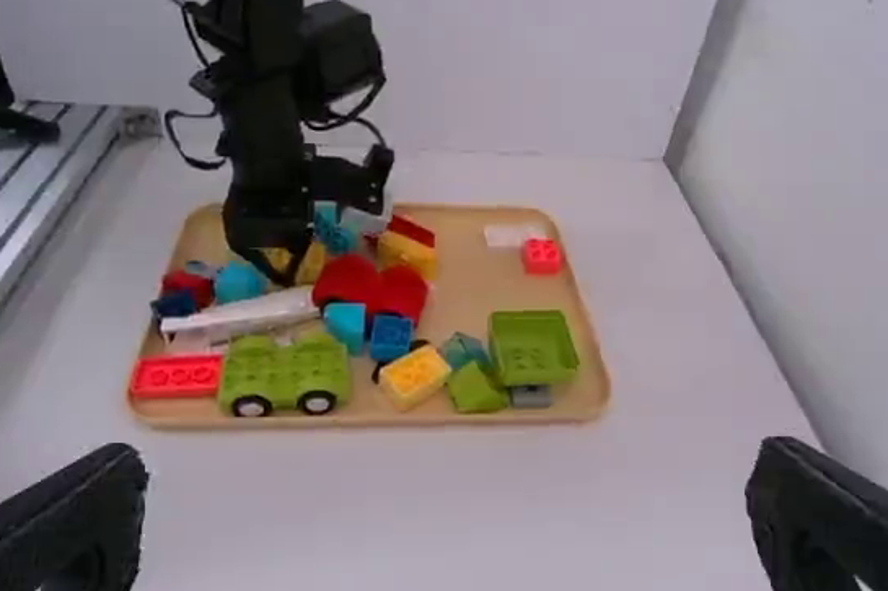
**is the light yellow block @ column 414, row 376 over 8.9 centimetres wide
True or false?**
False.

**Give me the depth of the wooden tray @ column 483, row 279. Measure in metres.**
Around 0.620 metres.

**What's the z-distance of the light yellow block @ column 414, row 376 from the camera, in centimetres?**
Around 49.6 centimetres.

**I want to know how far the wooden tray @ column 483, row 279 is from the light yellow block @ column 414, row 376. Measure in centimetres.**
Around 15.4 centimetres.

